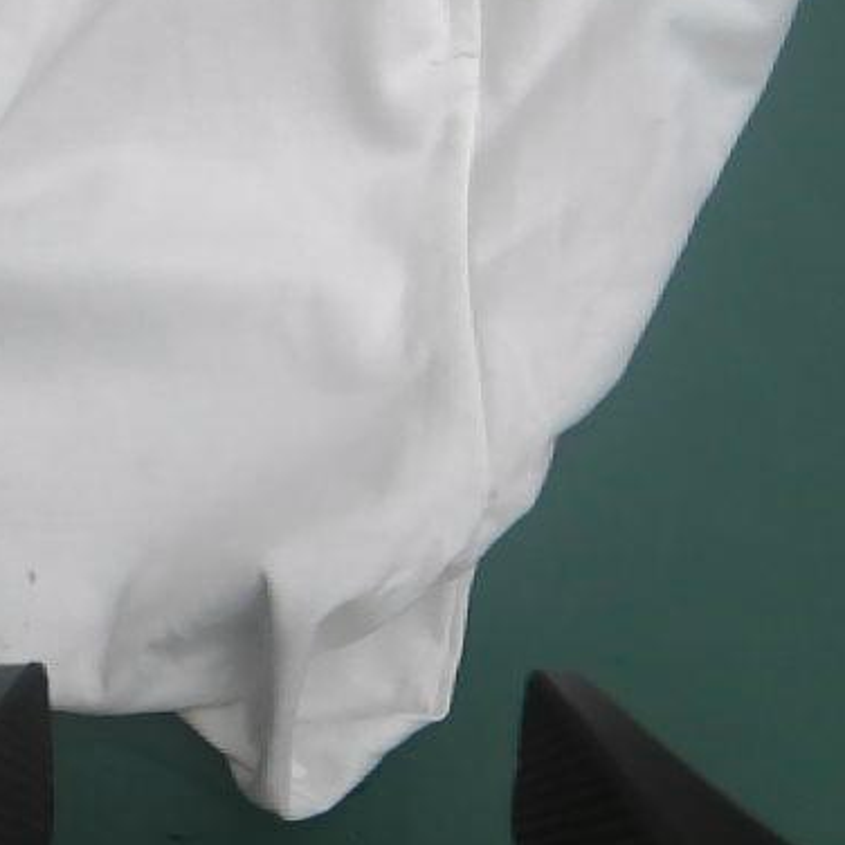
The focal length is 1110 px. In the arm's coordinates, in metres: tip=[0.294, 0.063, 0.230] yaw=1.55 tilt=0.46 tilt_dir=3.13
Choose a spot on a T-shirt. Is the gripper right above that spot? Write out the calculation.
T-shirt: pixel (131, 329)
Where the gripper would land: (275, 659)
Offset right in the picture ≈ -0.037 m
Offset up in the picture ≈ 0.075 m
Picture right, in the arm's axes = (cos(yaw), sin(yaw)) = (cos(1.55), sin(1.55)) = (0.021, 1.000)
Picture up, in the arm's axes = (-sin(yaw), cos(yaw)) = (-1.000, 0.021)
Move = offset right * picture right + offset up * picture up = -0.037 * (0.021, 1.000) + 0.075 * (-1.000, 0.021) = (-0.076, -0.035) m
Target = tip + move = (0.294, 0.063) + (-0.076, -0.035) = (0.218, 0.028) m
Length of the move = sqrt((-0.076)^2 + (-0.035)^2) = 0.084 m
Lined up (within 0.02 m)? 0.084 >= 0.02, so no
